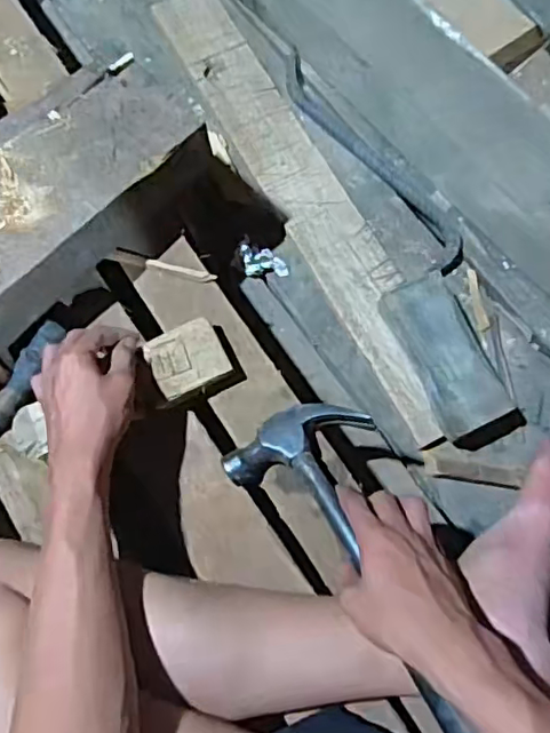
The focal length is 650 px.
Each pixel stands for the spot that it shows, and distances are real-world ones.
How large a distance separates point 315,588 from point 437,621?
5.73 inches

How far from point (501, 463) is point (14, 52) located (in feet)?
2.25

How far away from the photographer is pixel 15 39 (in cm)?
70.5

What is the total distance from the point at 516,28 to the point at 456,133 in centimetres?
22.2

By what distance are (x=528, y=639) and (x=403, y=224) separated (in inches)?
18.16

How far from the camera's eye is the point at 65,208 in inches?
21.57

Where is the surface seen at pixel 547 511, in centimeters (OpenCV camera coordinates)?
(21.7, 11.4, 52.1)

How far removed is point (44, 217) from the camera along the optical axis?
54.9 centimetres

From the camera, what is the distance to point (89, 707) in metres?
0.39

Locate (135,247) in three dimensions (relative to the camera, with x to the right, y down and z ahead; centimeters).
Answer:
(-13.4, -11.6, 62.2)

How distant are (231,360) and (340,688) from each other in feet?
0.89

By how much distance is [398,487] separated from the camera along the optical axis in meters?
0.67

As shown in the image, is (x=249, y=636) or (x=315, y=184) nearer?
(x=249, y=636)

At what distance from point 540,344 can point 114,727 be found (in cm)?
54.6

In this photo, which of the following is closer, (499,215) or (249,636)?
(249,636)

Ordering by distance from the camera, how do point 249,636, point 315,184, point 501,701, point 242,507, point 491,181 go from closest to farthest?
point 501,701, point 249,636, point 242,507, point 491,181, point 315,184

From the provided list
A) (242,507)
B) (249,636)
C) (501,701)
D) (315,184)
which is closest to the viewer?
(501,701)

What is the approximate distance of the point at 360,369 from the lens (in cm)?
70.4

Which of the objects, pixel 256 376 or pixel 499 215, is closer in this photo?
pixel 256 376

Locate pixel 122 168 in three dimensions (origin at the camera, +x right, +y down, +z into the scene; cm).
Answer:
(-13.1, -17.2, 55.3)

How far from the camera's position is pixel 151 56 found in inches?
31.99

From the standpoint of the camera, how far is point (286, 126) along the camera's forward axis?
769 millimetres

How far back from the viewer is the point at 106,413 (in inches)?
19.47
